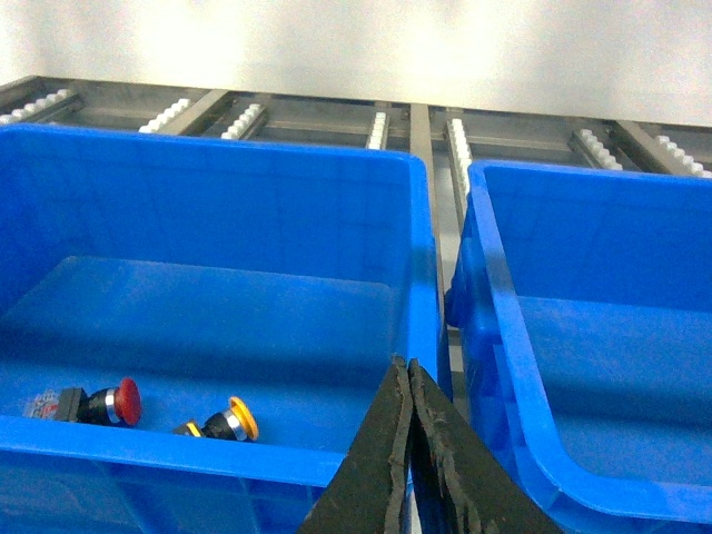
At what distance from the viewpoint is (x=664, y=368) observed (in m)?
0.449

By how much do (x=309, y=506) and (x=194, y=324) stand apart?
30.5cm

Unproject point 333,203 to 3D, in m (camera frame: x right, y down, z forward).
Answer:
(-0.030, -0.078, 0.449)

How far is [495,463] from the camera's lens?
70 mm

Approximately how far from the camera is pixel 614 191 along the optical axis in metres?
0.425

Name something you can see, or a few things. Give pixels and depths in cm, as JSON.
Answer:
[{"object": "red button", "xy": [117, 403], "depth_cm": 35.2}, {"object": "yellow button", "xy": [234, 421], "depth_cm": 34.2}]

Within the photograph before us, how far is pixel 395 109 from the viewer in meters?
0.985

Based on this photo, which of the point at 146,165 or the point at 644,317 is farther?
the point at 644,317

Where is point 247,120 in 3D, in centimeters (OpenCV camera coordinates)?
(-24.1, -33.6, 93.6)

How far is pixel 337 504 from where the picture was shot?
6.3 centimetres

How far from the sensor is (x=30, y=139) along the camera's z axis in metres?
0.437

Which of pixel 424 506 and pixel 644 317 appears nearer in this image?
pixel 424 506

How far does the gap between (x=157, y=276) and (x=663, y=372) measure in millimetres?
543

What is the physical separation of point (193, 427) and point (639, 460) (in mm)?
359

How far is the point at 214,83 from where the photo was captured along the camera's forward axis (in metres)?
1.005

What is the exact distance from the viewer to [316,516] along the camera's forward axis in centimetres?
6.1

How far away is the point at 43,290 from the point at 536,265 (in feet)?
1.751

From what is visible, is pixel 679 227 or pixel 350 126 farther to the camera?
pixel 350 126
